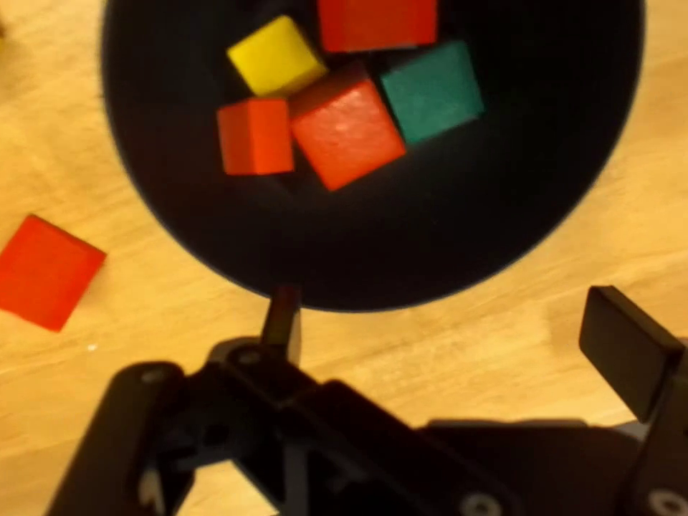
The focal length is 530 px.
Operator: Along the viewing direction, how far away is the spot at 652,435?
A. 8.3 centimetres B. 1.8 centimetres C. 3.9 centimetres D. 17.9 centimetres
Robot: A.
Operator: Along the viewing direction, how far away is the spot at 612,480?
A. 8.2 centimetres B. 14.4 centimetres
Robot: A.
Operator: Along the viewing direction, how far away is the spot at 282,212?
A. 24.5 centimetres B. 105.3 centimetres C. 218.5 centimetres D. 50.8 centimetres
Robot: A.
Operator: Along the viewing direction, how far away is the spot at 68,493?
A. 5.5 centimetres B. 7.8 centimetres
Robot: B.
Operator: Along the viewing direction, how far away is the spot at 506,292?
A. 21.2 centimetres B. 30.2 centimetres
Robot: B.
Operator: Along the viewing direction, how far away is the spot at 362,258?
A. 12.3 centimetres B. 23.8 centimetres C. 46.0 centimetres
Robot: B.
